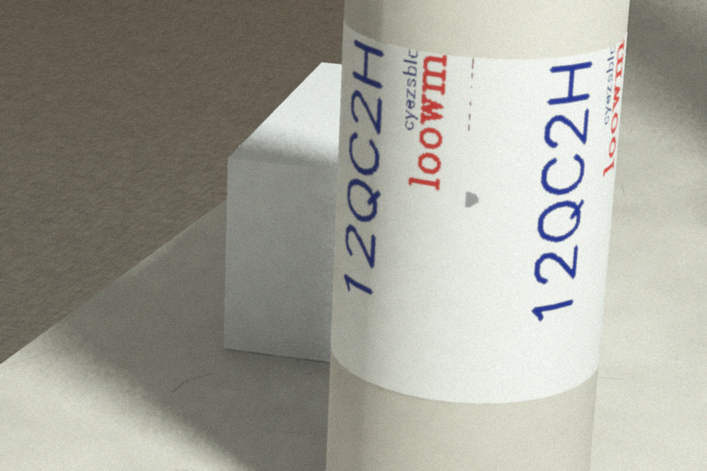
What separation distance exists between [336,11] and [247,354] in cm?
312.0

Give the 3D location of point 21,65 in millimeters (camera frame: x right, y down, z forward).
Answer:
(-502, -257, 3265)

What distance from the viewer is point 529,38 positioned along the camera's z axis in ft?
1.410

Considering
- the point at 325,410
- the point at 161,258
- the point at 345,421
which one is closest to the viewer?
the point at 345,421

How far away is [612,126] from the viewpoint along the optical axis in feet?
1.486

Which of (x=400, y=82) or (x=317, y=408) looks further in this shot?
(x=317, y=408)

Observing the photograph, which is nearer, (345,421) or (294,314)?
(345,421)

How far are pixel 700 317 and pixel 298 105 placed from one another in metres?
0.130

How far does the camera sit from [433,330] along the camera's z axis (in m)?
0.451

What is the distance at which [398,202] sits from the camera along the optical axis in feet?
1.464

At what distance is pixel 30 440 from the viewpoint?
52.2 centimetres

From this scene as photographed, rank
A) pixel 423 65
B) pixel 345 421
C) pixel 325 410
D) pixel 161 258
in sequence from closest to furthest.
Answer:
1. pixel 423 65
2. pixel 345 421
3. pixel 325 410
4. pixel 161 258

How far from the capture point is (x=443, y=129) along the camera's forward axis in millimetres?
437

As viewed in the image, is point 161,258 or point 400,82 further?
point 161,258

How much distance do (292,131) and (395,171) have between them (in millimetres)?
142

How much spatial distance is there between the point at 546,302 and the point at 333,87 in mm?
189

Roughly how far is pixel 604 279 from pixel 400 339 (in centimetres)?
4.8

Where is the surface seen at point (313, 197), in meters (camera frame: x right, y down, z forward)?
(-0.010, -0.010, 0.559)

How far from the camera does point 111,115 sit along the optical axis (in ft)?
9.974

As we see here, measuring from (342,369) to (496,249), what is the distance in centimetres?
5.0

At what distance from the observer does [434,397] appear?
456 millimetres

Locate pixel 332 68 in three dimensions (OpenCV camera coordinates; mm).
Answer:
(-6, -50, 646)

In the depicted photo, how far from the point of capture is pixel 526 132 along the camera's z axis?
0.436 meters
